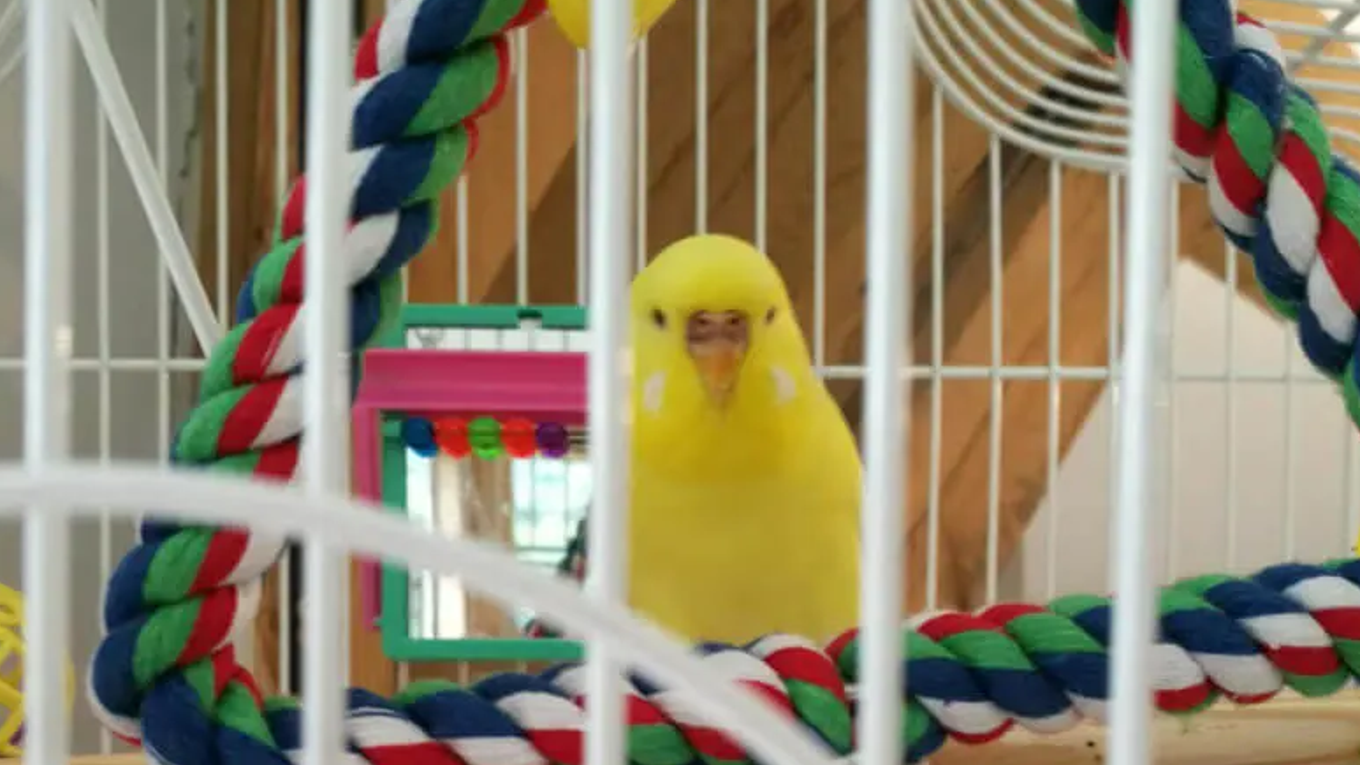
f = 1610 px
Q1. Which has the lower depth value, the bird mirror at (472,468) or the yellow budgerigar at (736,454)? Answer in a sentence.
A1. It looks like the yellow budgerigar is nearer.

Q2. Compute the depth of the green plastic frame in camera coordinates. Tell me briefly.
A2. Roughly 41.7 cm.

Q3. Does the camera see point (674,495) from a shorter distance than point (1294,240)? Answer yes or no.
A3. No.

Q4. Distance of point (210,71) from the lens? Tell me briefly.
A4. Estimated at 62.6 cm.

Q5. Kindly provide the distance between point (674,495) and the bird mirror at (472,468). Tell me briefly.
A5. About 8.0 cm.

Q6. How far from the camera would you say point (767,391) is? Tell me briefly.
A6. Depth: 37.3 cm.

